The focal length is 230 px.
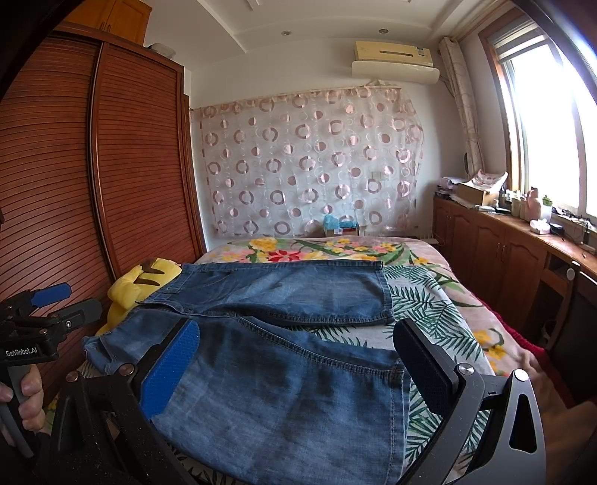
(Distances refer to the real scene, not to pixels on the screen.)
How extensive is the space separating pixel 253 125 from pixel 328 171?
0.86 metres

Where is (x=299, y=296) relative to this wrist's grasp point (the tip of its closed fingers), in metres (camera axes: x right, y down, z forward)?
(0.002, 0.020, 0.194)

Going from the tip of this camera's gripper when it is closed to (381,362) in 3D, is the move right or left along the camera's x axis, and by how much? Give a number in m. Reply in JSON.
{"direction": "right", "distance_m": 0.076}

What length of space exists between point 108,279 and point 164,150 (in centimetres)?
87.4

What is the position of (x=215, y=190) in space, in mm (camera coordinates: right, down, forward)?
(-846, -679, 2254)

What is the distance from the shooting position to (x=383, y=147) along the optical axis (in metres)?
1.88

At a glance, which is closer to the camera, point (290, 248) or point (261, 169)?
point (290, 248)

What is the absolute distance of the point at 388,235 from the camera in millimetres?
2076

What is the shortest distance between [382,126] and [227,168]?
1546mm

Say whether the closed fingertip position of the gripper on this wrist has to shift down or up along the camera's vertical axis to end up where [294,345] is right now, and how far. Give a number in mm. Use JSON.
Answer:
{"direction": "down", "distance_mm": 50}

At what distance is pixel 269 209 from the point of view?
2248 millimetres

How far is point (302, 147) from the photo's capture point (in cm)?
201.9

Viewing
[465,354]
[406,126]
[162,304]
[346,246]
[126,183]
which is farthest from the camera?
[406,126]

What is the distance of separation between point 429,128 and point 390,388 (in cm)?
236.0

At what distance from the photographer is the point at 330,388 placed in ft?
0.56

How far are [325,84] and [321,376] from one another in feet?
7.79

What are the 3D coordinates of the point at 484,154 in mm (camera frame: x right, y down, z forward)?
(1590, -860, 1374)

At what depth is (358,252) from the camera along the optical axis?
1.16 meters

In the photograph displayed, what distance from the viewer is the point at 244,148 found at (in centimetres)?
208.3

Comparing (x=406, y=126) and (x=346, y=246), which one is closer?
(x=346, y=246)

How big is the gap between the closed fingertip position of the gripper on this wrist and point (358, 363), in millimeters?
104

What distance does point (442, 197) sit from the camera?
1822mm

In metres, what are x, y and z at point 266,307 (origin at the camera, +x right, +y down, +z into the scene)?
(-0.038, 0.063, 0.279)

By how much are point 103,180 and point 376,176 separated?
204.7 centimetres

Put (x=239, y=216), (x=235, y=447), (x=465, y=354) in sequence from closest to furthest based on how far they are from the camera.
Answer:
(x=235, y=447) → (x=465, y=354) → (x=239, y=216)

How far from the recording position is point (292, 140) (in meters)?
2.01

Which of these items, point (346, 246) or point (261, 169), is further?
point (261, 169)
